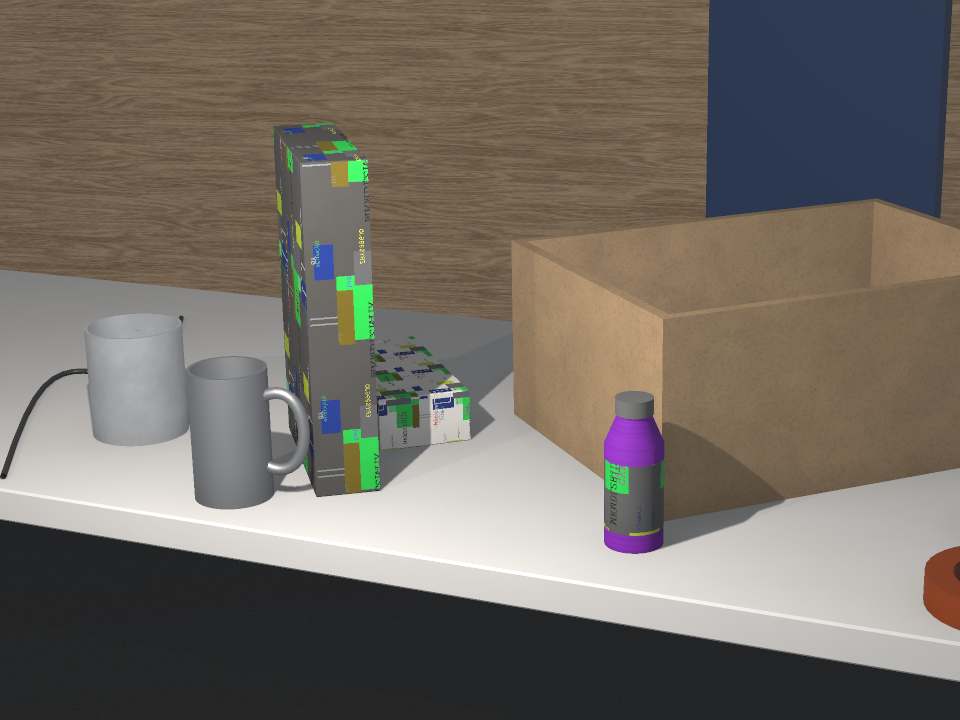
camera-to-bottle at <634, 477> distance ... 1.38 m
camera-to-mug at <136, 379> distance ... 1.65 m
camera-to-box at <417, 397> distance ... 1.63 m
camera-to-pixel <194, 356> distance ... 1.93 m
camera-to-pixel <76, 330> distance ... 2.04 m
